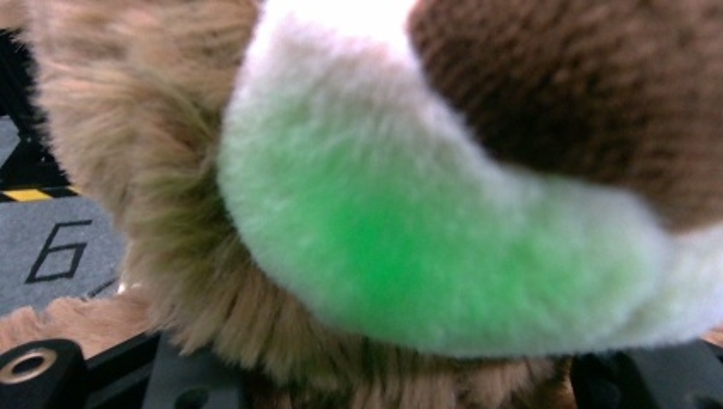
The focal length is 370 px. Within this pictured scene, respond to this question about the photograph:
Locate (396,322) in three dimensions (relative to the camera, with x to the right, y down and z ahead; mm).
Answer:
(6, 20, 63)

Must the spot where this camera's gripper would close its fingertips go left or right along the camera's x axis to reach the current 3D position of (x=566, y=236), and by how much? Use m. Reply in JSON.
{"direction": "right", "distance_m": 0.019}

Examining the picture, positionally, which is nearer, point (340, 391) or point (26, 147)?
point (340, 391)

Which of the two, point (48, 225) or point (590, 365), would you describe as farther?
point (48, 225)

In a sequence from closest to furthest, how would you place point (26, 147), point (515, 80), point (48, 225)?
point (515, 80) < point (48, 225) < point (26, 147)

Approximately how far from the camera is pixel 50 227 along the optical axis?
106.5 centimetres

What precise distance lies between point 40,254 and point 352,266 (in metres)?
1.282

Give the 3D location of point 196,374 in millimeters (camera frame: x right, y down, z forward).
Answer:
(-29, 31, 66)

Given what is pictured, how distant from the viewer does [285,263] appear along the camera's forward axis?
64mm

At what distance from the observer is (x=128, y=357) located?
0.256 feet

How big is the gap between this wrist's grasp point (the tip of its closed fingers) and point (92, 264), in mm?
1154

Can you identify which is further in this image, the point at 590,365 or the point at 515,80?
the point at 590,365

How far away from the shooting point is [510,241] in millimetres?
54

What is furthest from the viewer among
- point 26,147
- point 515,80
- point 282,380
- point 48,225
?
point 26,147

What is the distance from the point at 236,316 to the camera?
0.221ft

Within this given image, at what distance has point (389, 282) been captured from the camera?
2.38 inches

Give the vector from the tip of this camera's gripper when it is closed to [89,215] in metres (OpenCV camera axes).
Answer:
(-0.829, 0.031, 0.995)

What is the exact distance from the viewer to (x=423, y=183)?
0.054 meters

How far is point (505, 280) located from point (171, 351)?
62 mm

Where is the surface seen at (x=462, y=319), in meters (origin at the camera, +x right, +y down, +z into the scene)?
(0.017, 0.019, 0.060)

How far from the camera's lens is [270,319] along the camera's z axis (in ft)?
0.221

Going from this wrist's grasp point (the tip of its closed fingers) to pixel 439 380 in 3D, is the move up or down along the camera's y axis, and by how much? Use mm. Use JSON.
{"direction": "down", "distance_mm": 27}

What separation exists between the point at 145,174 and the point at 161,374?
3.6cm

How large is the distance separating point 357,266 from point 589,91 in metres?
0.041

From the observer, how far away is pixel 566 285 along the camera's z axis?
0.055 meters
